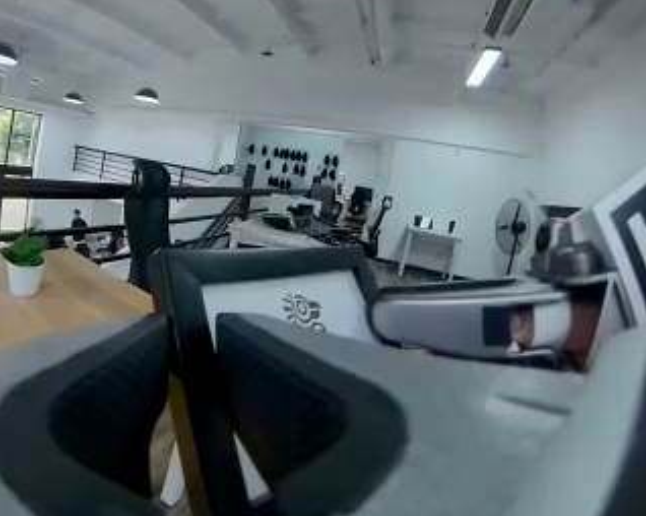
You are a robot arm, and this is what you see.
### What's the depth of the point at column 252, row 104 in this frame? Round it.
5.4 metres

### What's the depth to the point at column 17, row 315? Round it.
0.5 metres

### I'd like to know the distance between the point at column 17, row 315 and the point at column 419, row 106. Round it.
6.0 metres

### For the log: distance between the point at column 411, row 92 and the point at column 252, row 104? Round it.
2.9 metres

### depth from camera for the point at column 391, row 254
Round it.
5.7 metres

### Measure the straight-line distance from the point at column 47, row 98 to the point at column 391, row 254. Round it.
8.0 metres

